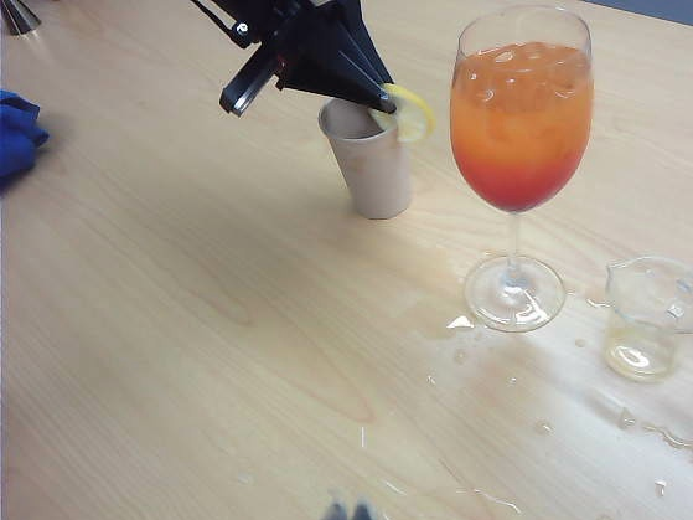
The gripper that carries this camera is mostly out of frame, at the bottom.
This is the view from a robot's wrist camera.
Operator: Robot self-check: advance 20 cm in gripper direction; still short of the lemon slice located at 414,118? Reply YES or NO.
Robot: YES
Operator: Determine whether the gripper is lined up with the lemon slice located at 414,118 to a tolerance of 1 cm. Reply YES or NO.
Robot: NO
